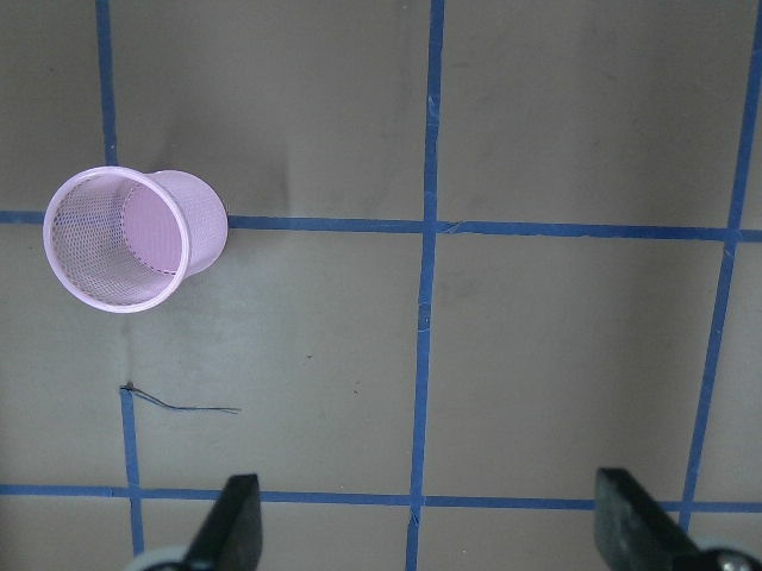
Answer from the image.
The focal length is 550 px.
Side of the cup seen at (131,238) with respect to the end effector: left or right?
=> left
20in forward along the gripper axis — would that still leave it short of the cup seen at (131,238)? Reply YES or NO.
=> NO
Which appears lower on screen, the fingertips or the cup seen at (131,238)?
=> the fingertips
